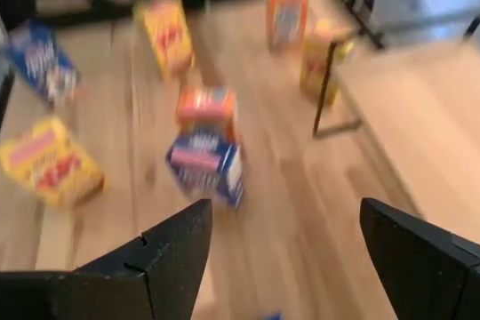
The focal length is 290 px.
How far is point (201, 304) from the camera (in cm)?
34.8
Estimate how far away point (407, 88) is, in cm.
33.4
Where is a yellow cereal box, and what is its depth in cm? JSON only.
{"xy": [44, 160], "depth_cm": 33.7}
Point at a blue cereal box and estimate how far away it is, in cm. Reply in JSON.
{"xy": [202, 156], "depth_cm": 31.2}
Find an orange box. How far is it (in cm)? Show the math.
Pixel: (206, 110)
Endpoints: (176, 115), (236, 115)
Apparent size = 236 - 176 = 60 px
True size ≈ 7.3 cm
Distance from the camera = focal length × true size / apparent size = 290 × 7.3 / 60 = 35.3 cm
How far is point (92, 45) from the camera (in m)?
0.625
